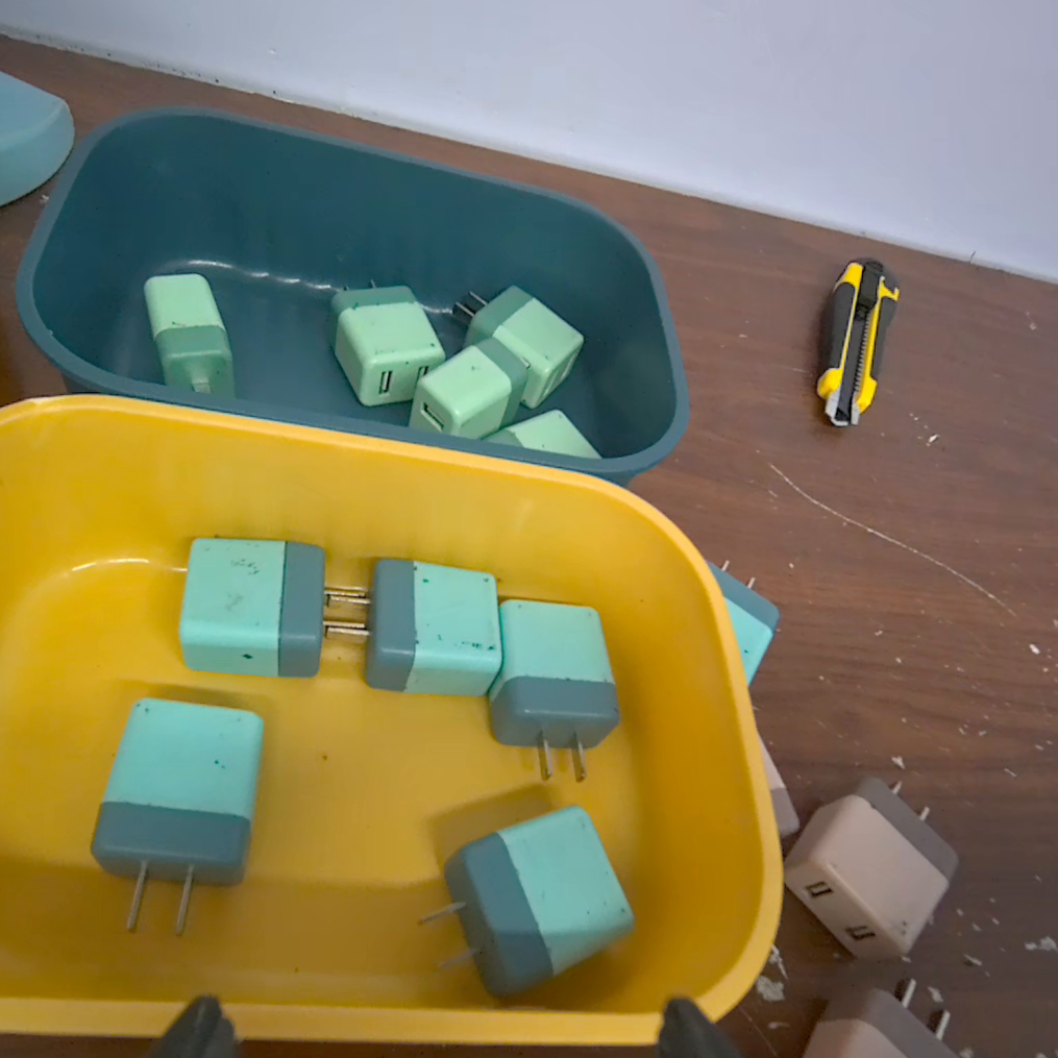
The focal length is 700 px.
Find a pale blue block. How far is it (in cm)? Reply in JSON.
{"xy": [235, 582], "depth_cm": 23.7}
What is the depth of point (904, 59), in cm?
46.3
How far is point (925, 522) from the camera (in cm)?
37.6
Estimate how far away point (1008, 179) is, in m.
0.520
